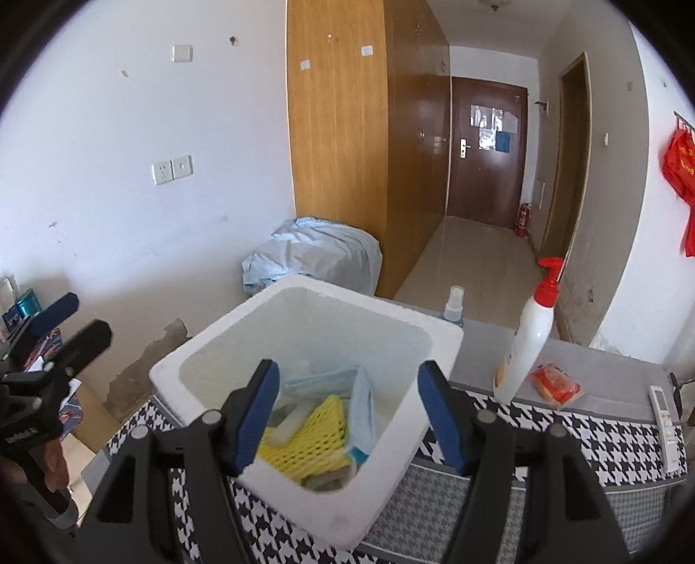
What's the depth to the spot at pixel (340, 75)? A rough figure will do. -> The spot at pixel (340, 75) sits about 1.0 m away.
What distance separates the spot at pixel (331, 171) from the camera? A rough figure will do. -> Roughly 1.3 m.
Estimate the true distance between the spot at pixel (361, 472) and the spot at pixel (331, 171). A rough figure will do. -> 1.4 m or so.
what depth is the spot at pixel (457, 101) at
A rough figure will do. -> Its depth is about 2.6 m.
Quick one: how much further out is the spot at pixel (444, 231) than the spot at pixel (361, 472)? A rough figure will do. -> It's 2.9 m deeper.
